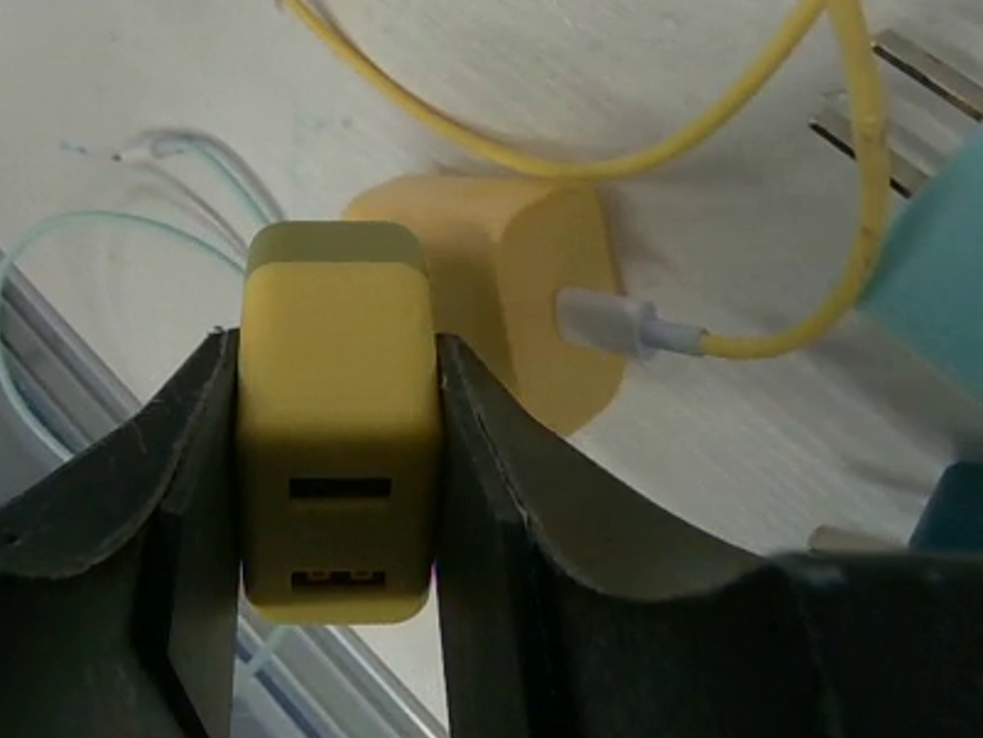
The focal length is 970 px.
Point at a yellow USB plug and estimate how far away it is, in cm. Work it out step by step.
Pixel: (339, 383)
Opposite edges: (338, 224), (338, 621)
Apparent size = 621 - 224 = 397 px
Real size ~ 5.3 cm
Depth = focal length * real size / apparent size = 970 * 5.3 / 397 = 12.9 cm
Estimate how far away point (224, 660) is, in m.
0.095
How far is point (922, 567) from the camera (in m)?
0.033
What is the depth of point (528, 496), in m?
0.084
